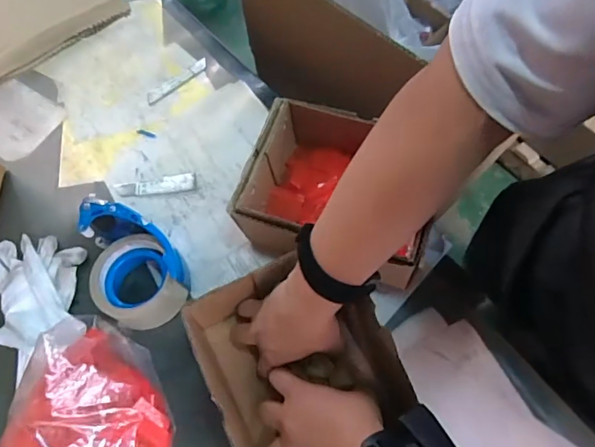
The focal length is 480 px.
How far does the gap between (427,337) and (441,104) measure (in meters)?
0.301

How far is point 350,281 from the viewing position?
369 mm

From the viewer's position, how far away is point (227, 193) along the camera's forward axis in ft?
1.980

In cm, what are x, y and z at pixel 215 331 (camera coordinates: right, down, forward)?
(-9.1, 12.0, 52.8)

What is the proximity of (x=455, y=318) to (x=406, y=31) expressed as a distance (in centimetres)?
31.7

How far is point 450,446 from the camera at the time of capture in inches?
14.07

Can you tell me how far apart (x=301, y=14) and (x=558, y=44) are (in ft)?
1.633

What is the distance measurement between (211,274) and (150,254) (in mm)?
73

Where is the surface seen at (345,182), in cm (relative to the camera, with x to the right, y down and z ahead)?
(3.4, -2.9, 34.0)

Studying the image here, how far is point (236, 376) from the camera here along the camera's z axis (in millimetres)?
510

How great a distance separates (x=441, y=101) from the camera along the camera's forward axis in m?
0.281

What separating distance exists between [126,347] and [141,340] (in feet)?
0.095

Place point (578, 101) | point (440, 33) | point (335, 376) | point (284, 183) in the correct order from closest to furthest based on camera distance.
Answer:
point (578, 101), point (335, 376), point (284, 183), point (440, 33)

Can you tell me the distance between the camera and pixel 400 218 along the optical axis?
0.324m

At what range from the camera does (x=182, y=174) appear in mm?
615

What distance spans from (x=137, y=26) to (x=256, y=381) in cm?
56.0

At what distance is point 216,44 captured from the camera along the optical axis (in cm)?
71.6

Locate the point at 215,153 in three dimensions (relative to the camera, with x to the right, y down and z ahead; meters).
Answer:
(-0.107, -0.091, 0.622)

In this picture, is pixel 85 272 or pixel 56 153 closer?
pixel 85 272

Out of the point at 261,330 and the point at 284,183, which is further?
the point at 284,183

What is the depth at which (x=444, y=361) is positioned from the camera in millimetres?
496

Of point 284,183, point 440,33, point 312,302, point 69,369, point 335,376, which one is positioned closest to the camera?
point 312,302

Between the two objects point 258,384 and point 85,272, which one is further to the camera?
point 85,272
